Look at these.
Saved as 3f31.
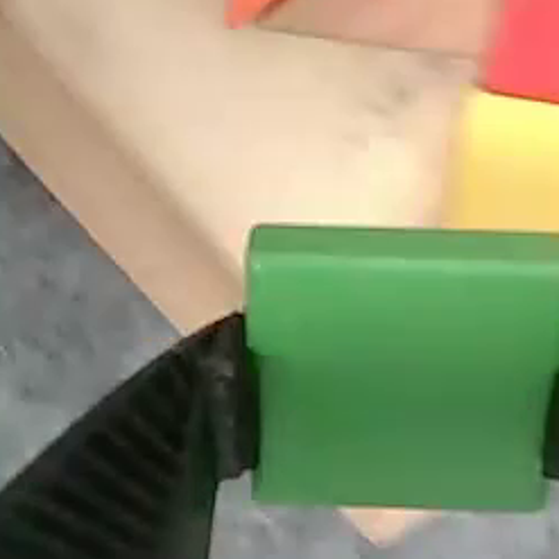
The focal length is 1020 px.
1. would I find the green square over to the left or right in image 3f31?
Right
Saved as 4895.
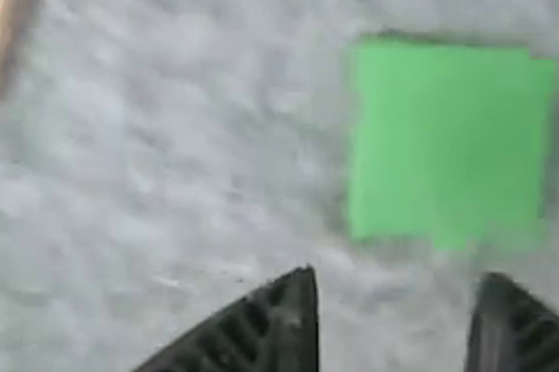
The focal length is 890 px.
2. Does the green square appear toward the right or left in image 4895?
Right
